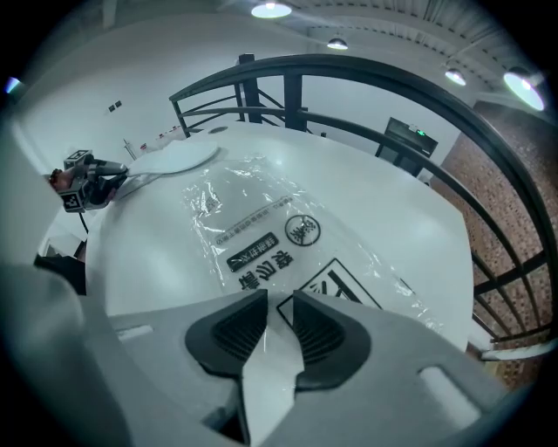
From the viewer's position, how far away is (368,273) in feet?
0.379

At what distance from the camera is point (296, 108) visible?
43.7 cm

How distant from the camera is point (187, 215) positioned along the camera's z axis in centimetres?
16.6

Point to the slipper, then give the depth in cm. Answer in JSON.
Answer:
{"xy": [174, 160], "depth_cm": 27.0}

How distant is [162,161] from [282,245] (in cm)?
41.0

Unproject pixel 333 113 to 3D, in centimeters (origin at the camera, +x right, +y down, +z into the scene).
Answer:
(156.9, -322.5, 301.2)

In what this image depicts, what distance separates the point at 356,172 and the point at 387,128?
558.8 centimetres

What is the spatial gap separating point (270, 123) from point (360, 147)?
9.887 feet

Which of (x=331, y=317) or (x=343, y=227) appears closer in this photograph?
(x=331, y=317)

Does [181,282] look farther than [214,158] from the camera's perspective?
No

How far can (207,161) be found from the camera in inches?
9.63

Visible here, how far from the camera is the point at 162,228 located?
0.509ft

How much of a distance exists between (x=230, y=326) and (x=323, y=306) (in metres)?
0.059

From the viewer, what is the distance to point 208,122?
81.66 inches

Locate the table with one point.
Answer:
(409, 228)

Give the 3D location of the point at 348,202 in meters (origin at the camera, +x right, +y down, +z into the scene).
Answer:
(0.094, -0.031, 0.167)

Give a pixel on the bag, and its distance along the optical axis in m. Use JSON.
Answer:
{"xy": [271, 228], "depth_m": 0.150}

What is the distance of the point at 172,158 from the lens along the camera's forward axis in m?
0.279

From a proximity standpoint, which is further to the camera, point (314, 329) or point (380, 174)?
point (380, 174)

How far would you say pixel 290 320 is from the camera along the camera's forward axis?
100mm
